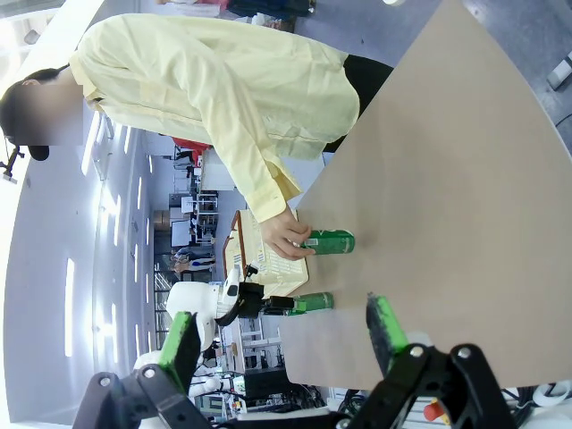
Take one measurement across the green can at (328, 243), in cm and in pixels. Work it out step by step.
Real size ≈ 5.3 cm
Endpoints: (328, 230), (328, 254)
Apparent size = 254 − 230 = 24 px
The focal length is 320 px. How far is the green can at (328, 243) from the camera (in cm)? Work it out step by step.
Depth = focal length × real size / apparent size = 320 × 5.3 / 24 = 70.7 cm
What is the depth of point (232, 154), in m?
0.598
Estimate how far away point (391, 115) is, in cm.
59.7
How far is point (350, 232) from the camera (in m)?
0.757
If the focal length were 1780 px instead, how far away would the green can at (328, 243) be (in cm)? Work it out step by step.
Depth = focal length × real size / apparent size = 1780 × 5.3 / 24 = 393.1 cm
